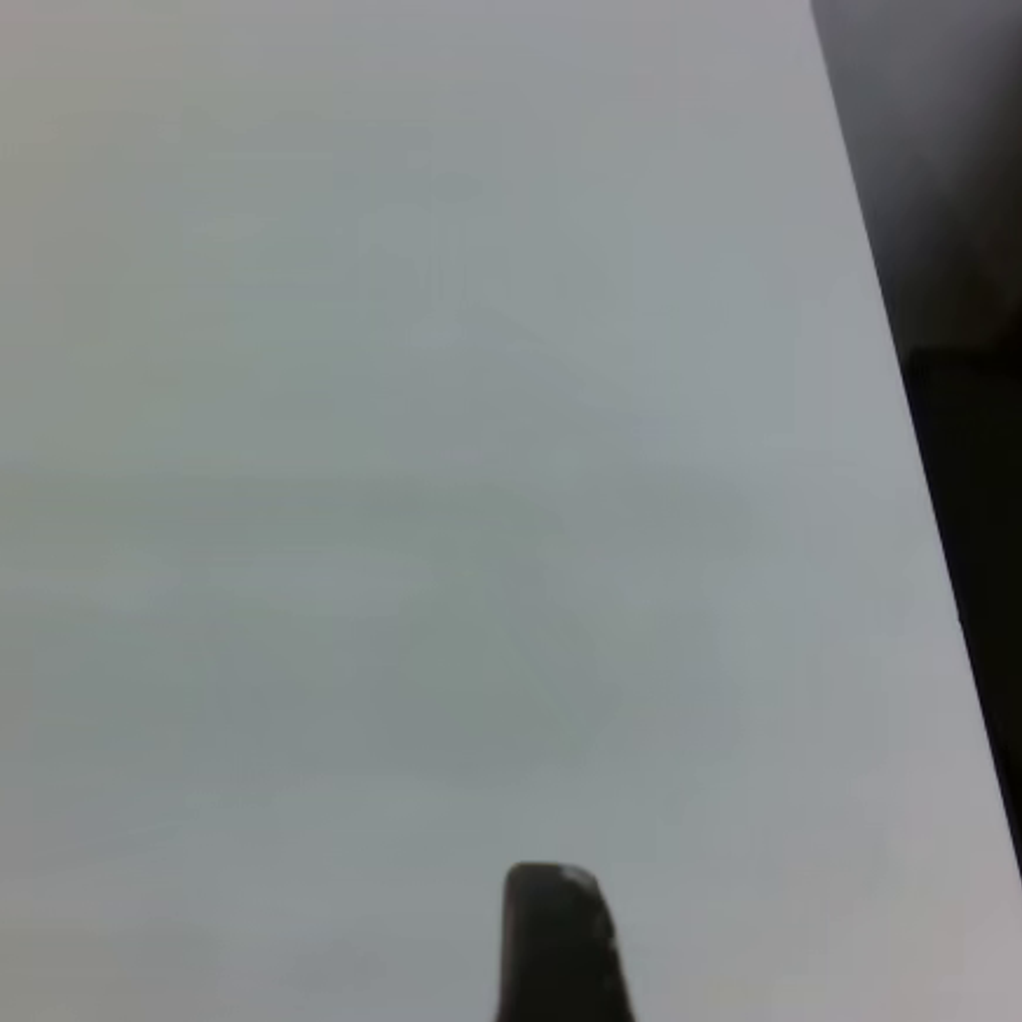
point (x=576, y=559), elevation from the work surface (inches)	0.0
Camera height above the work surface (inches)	18.2
